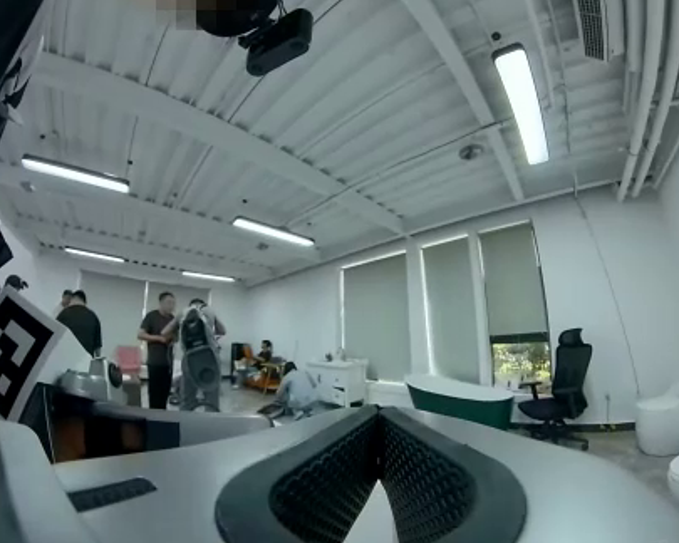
- distance camera the surface at (492, 272)
In centimeters, please. A rough figure will do.
- 281 cm.
- Where along the depth axis is the surface at (545, 240), counting from the camera in centimeters? A rough figure will do.
- 230 cm.
- If I drew a straight line from the surface at (589, 315) to the surface at (492, 272), how long would it be in centimeters? A rough figure will do.
- 125 cm.
- Which of the two, the surface at (559, 294) or the surface at (237, 320), is further from the camera?
- The surface at (237, 320).
- What's the difference between how far the surface at (285, 220) is and how far the surface at (264, 141) is from the camera in centimeters? A rough figure will do.
- 151 cm.
